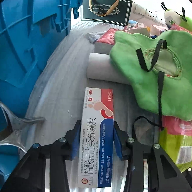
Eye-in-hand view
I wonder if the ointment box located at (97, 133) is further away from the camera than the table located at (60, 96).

Nope

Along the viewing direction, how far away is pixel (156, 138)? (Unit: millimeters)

112 millimeters

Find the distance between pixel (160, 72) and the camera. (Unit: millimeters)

107 millimeters

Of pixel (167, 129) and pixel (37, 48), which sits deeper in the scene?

Pixel (37, 48)

